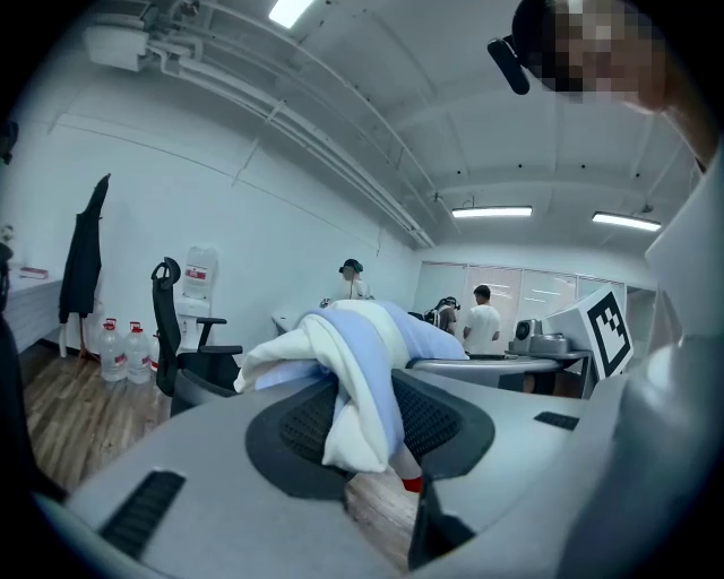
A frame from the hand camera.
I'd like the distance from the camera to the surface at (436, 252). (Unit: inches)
137.5 in
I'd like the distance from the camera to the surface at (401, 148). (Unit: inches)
85.3 in
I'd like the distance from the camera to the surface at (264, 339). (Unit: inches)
69.7 in
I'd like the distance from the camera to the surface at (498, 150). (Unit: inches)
64.4 in
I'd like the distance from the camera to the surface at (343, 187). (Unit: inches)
89.7 in
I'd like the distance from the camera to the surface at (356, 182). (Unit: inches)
79.1 in
